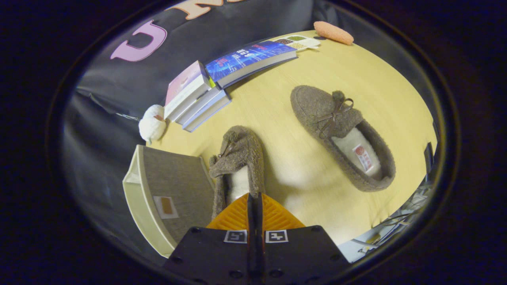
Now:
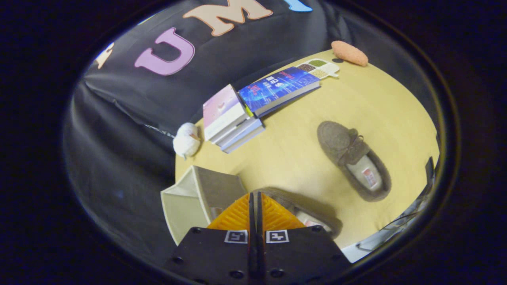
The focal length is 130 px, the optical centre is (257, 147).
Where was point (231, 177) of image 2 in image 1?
[191, 159]
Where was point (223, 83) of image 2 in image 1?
[191, 61]
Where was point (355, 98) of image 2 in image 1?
[338, 70]
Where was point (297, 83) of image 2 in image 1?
[269, 52]
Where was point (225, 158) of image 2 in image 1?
[187, 138]
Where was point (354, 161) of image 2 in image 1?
[342, 132]
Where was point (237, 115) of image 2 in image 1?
[197, 86]
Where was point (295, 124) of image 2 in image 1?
[265, 94]
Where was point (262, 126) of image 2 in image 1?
[228, 99]
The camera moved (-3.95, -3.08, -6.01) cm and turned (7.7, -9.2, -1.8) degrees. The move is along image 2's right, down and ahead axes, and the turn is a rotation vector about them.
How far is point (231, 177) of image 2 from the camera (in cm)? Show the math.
In image 1: (191, 159)
Lens distortion: too large to triangulate
Depth by eye ~ 34.3 cm
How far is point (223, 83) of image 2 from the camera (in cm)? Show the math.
In image 1: (191, 61)
Lens distortion: too large to triangulate
Depth by eye ~ 64.1 cm
